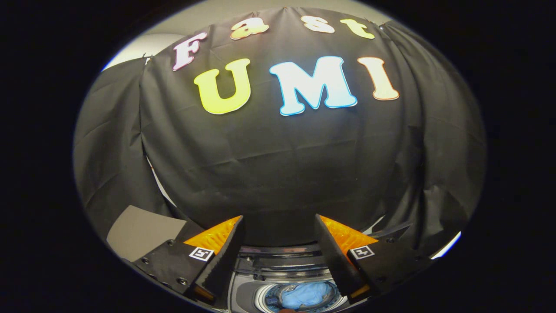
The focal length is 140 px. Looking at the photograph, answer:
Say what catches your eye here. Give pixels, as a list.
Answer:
- glossy dark lid [282,251]
- grey top-loading washing machine [243,290]

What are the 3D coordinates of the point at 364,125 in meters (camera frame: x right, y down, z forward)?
(0.379, -0.194, 0.557)

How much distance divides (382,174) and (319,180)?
1.225 feet

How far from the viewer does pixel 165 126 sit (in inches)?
22.99

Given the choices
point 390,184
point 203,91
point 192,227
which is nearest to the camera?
point 192,227

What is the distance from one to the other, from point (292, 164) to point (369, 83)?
0.60 metres

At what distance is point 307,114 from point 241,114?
30.5 cm

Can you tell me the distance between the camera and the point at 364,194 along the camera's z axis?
71.2cm

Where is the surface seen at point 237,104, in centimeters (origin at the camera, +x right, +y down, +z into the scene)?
(-21.4, -31.4, 60.3)

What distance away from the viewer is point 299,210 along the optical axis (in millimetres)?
783

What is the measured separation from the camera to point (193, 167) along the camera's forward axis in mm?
695

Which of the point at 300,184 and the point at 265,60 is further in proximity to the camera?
the point at 300,184

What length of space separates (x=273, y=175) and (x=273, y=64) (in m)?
0.62

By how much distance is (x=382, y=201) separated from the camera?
0.73 metres

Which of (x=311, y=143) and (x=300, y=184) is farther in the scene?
(x=300, y=184)

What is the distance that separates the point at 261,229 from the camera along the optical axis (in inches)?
34.05

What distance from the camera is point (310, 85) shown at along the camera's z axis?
515 mm

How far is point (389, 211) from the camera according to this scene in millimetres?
770
